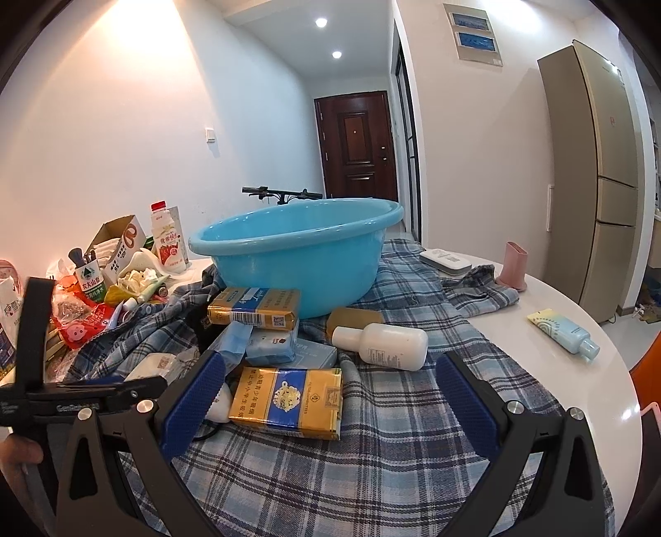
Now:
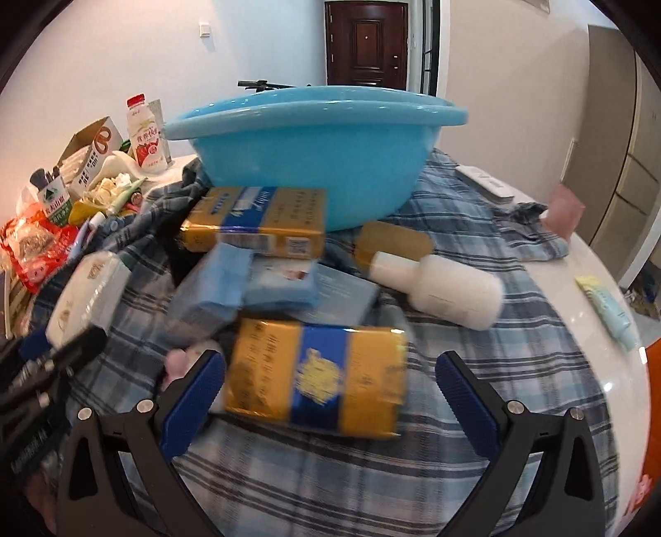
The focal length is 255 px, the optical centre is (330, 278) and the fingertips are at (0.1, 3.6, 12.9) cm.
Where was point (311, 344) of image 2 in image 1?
[285, 379]
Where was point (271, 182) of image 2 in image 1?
[265, 285]
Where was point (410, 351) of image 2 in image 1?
[355, 386]
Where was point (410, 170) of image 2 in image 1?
[364, 267]
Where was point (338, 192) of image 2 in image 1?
[310, 289]
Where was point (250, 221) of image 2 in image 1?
[250, 306]
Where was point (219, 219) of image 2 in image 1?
[232, 304]
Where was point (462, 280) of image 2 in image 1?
[391, 336]
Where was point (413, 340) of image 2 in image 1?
[360, 380]
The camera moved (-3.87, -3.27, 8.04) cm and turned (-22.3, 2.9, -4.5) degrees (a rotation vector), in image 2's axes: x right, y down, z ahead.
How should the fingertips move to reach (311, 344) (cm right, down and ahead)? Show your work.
Same point in image 1: (285, 379)
Lens distortion: too large to triangulate
Depth by eye: about 12.1 cm
Right of the camera = (x - centre x) * depth / focal length = (311 - 330) * 12.1 / 255 = -0.9 cm
Down from the camera = (y - centre y) * depth / focal length = (344 - 278) * 12.1 / 255 = 3.1 cm
From the fingertips = (right, down, depth) - fingertips = (-0.9, 3.1, 12.1) - (0.1, 3.6, 12.9) = (-1.0, -0.5, -0.8) cm
Is that point where the fingertips would close? yes
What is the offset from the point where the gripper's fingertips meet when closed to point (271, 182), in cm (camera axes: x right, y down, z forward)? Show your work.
Same point in image 1: (265, 285)
Lens distortion: too large to triangulate
Depth by eye: about 16.3 cm
Right of the camera: about -4.1 cm
Down from the camera: about -6.6 cm
From the fingertips = (right, down, depth) - fingertips = (-4.1, -6.6, 16.3) - (0.1, 3.6, 12.9) = (-4.2, -10.2, 3.4) cm
Is that point where the fingertips would close? no
